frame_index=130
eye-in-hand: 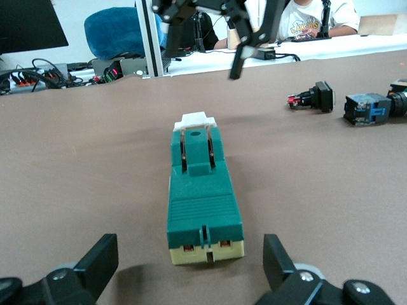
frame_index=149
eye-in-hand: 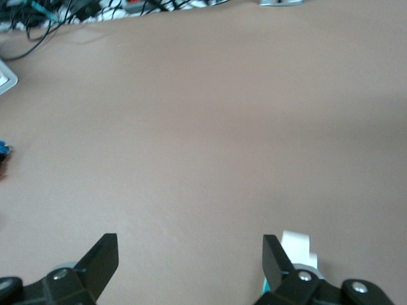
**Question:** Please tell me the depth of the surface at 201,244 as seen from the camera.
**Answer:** approximately 28.1cm

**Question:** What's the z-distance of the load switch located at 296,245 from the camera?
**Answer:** approximately 23.8cm

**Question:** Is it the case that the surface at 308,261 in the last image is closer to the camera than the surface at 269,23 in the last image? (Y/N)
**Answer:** Y

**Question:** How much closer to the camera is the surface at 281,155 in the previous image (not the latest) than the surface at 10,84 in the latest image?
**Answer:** 34.7cm

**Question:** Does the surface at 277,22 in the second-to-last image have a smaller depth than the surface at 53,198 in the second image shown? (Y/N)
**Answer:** Y

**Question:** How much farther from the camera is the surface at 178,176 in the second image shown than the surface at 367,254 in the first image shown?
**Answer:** 19.6cm

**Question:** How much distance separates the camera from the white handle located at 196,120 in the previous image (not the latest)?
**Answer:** approximately 22.8cm

